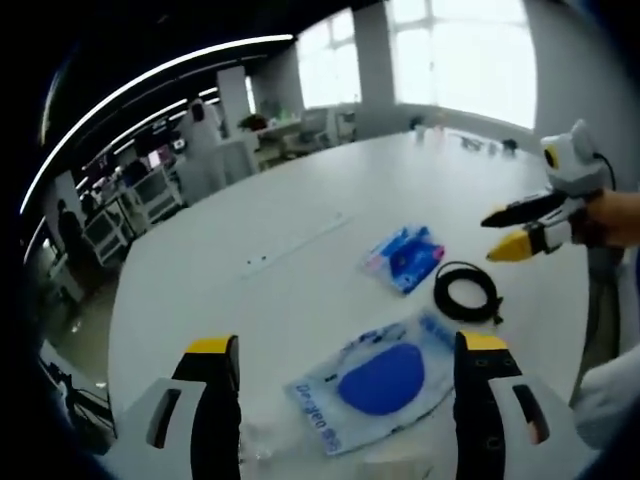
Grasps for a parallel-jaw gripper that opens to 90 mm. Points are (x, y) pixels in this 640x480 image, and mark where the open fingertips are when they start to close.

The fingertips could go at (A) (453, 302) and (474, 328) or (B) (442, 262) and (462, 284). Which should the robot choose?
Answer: B

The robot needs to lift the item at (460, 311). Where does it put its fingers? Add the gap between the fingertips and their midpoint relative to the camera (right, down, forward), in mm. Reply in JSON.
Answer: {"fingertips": [[463, 330], [464, 300]], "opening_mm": 53, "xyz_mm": [178, 101, 260]}

